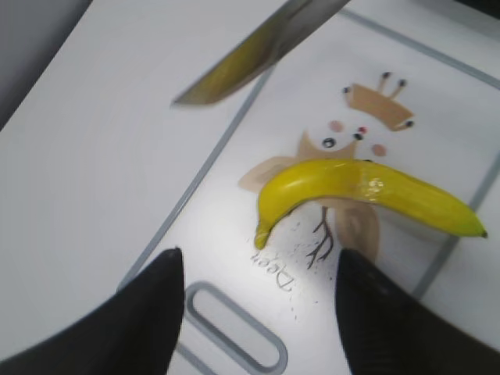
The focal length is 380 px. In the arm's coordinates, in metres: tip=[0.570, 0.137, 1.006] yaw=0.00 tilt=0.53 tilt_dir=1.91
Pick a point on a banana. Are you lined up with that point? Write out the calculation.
Banana: pixel (367, 181)
Going straight down, the gripper lands at: (304, 248)
Error right in the image ≈ 0.053 m
Error up in the image ≈ 0.057 m
Image right, in the arm's axes = (cos(yaw), sin(yaw)) = (cos(0.00), sin(0.00)) = (1.000, 0.000)
Image up, in the arm's axes = (-sin(yaw), cos(yaw)) = (0.000, 1.000)
Move = error right × image right + error up × image up = 0.053 × (1.000, 0.000) + 0.057 × (0.000, 1.000) = (0.053, 0.057) m
Target = tip + move = (0.570, 0.137) + (0.053, 0.057) = (0.623, 0.194) m
Length of the move = √(0.053² + 0.057²) = 0.078 m
Lined up (within 0.02 m)? 0.078 ≥ 0.02, so no
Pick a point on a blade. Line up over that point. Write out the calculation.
Blade: pixel (299, 17)
Going straight down, the gripper lands at: (304, 248)
Error right in the image ≈ -0.004 m
Error up in the image ≈ 0.225 m
Image right, in the arm's axes = (cos(yaw), sin(yaw)) = (cos(0.00), sin(0.00)) = (1.000, 0.000)
Image up, in the arm's axes = (-sin(yaw), cos(yaw)) = (0.000, 1.000)
Move = error right × image right + error up × image up = -0.004 × (1.000, 0.000) + 0.225 × (0.000, 1.000) = (-0.004, 0.225) m
Target = tip + move = (0.570, 0.137) + (-0.004, 0.225) = (0.566, 0.362) m
Length of the move = √((-0.004)² + 0.225²) = 0.225 m
Already lined up (within 0.02 m)? 0.225 ≥ 0.02, so no
